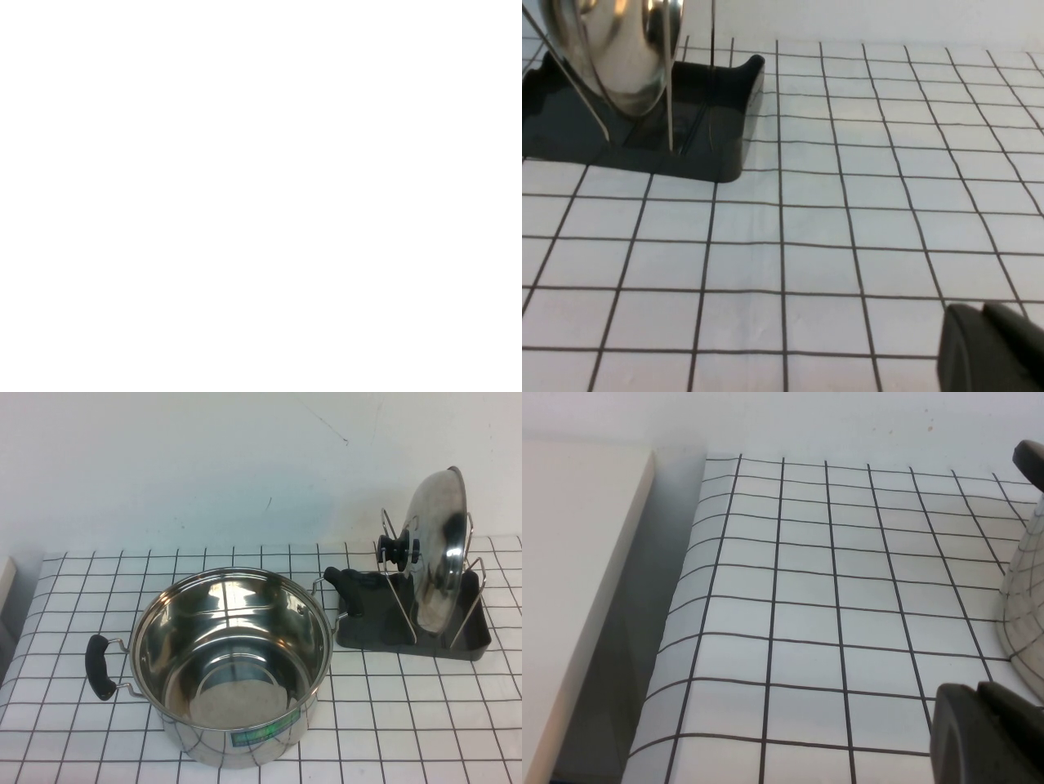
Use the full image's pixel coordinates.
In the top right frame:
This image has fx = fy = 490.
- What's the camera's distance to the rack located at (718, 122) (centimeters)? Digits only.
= 42.8
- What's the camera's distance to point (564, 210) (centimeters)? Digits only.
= 33.6
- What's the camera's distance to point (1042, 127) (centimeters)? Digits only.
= 45.9
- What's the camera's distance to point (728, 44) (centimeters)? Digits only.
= 53.9
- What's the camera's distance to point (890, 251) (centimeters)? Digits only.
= 32.7
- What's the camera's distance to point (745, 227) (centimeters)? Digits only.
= 33.5
